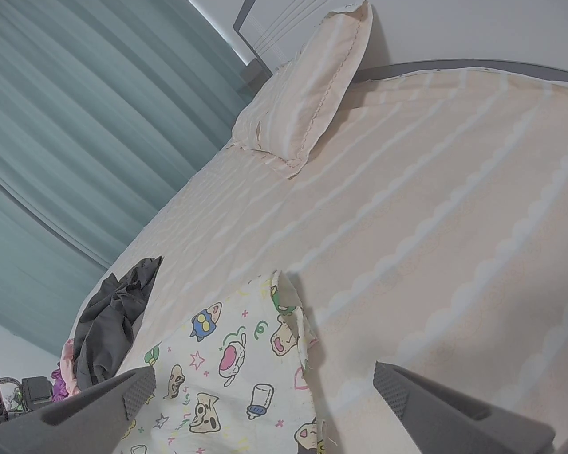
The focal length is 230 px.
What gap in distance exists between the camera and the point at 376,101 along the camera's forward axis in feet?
1.51

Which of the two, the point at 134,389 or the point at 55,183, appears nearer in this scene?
the point at 134,389

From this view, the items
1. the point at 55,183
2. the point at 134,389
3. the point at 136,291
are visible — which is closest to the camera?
the point at 134,389

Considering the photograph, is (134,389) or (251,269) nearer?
(134,389)

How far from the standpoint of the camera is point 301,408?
0.15 metres

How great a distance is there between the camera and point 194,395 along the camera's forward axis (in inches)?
7.74

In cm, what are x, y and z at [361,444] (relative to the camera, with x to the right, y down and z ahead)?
(6.0, 15.0, 11.6)

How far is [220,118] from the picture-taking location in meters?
1.47

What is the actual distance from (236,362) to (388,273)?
0.589ft

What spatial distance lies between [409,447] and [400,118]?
1.455 feet

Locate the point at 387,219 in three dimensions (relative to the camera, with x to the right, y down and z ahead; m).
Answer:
(0.116, -0.010, 0.250)

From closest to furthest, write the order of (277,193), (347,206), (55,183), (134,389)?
1. (134,389)
2. (347,206)
3. (277,193)
4. (55,183)

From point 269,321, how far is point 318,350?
55mm

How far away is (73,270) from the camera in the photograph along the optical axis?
4.472 ft

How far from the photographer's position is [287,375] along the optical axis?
182 mm

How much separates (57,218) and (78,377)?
152.7 centimetres

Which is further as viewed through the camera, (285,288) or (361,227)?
(361,227)

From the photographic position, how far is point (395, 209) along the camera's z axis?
0.830 ft

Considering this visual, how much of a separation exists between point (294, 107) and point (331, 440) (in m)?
0.54

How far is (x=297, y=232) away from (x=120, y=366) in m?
0.48

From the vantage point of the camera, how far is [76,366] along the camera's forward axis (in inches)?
14.48

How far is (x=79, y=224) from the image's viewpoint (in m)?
1.28

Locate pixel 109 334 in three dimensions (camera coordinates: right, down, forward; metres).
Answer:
(-0.382, 0.228, 0.381)
